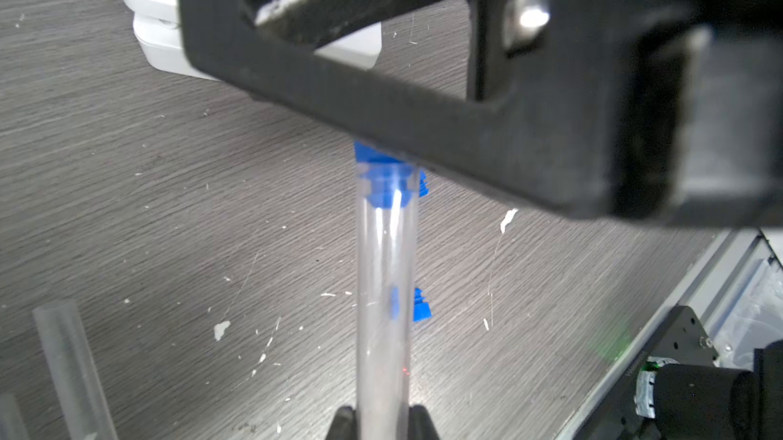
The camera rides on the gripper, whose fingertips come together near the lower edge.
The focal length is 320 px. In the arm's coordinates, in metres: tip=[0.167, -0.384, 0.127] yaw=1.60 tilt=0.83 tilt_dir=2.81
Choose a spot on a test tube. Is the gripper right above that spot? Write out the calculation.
Test tube: pixel (61, 329)
Where the gripper would land: (304, 387)
Gap right in the image ≈ -0.123 m
Gap up in the image ≈ 0.031 m
Image right, in the arm's axes = (cos(yaw), sin(yaw)) = (cos(1.60), sin(1.60)) = (-0.029, 1.000)
Image up, in the arm's axes = (-sin(yaw), cos(yaw)) = (-1.000, -0.029)
Move = gap right × image right + gap up × image up = -0.123 × (-0.029, 1.000) + 0.031 × (-1.000, -0.029) = (-0.027, -0.124) m
Target = tip + move = (0.167, -0.384) + (-0.027, -0.124) = (0.140, -0.508) m
Distance to move = √((-0.027)² + (-0.124)²) = 0.127 m
Lined up (within 0.02 m)? 0.127 ≥ 0.02, so no
